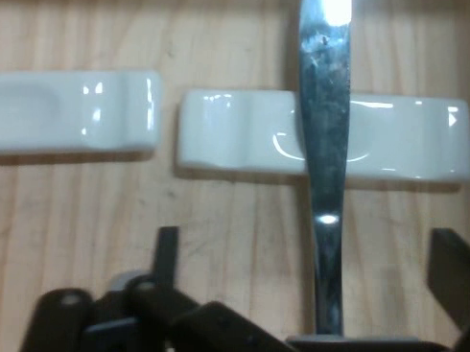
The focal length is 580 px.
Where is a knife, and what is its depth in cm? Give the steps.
Pixel: (325, 11)
Endpoints: (302, 130), (348, 130)
Apparent size = 348 − 302 = 46 px
Actual size ≈ 1.8 cm
Distance = focal length × actual size ÷ apparent size = 580 × 1.8 ÷ 46 = 22.7 cm
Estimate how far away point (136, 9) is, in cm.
25.5
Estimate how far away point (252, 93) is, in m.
0.235
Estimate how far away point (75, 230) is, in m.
0.233
